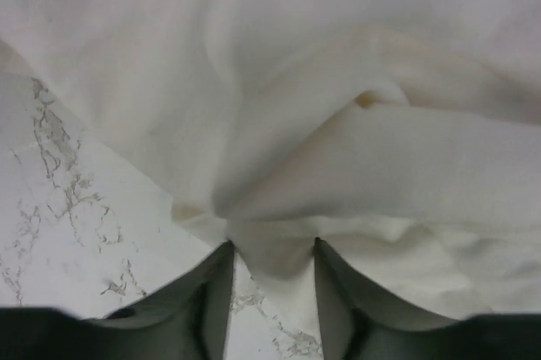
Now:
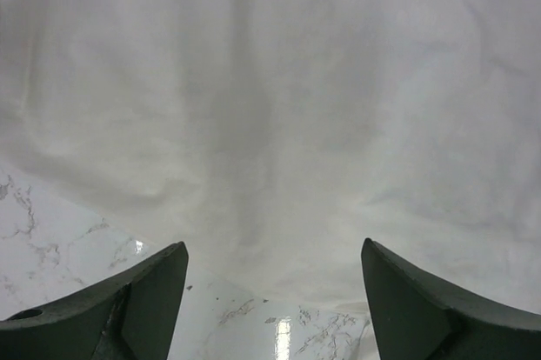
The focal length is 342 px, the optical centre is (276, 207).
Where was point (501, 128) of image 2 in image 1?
out of view
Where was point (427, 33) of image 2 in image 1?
out of view
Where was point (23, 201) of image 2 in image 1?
[11, 282]
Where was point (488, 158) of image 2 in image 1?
out of view
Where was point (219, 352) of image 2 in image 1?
out of view
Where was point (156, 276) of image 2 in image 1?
on the gripper
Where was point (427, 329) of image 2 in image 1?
on the gripper
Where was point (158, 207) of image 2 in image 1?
hidden
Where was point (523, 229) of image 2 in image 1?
out of view
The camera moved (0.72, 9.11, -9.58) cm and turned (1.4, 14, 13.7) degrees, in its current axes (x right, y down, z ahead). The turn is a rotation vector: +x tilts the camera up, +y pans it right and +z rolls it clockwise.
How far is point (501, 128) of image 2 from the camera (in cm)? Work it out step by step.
Match in image 1: out of view, so can't triangulate
Depth ≈ 31.2 cm
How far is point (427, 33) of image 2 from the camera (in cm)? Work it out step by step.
Match in image 1: out of view, so can't triangulate
Depth ≈ 26.7 cm
